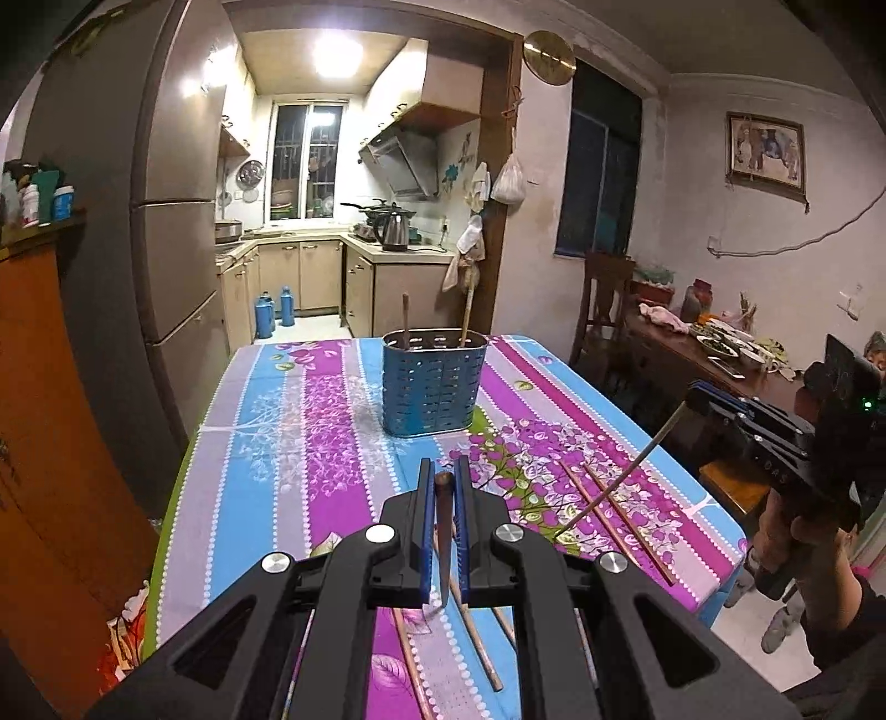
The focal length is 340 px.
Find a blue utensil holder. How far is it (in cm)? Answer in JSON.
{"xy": [429, 381], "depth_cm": 47.0}
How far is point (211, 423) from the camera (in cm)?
46.2
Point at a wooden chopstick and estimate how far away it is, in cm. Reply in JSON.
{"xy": [626, 518], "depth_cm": 38.0}
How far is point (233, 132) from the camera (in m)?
1.61
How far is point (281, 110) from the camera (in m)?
2.39
